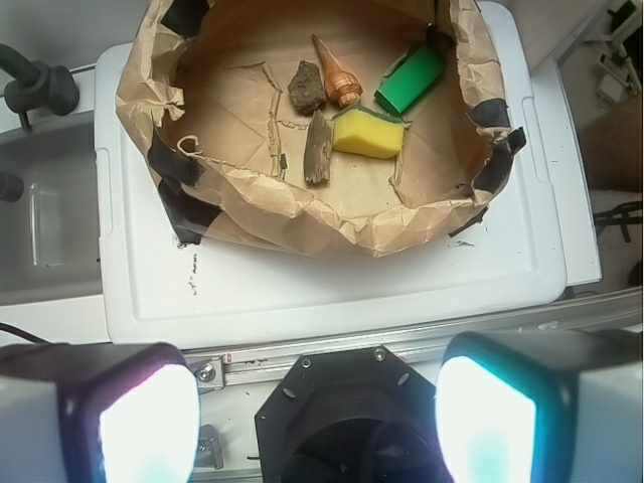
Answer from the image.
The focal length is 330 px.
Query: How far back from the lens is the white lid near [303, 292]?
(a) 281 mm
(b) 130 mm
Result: a
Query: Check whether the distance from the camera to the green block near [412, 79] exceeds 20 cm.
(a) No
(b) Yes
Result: b
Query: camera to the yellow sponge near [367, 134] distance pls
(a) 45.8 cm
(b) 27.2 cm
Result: b
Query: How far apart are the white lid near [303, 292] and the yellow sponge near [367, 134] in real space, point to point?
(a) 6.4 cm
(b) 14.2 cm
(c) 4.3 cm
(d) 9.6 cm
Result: b
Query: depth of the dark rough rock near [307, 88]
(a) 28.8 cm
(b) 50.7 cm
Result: a
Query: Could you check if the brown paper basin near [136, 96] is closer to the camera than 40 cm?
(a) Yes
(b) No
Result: a
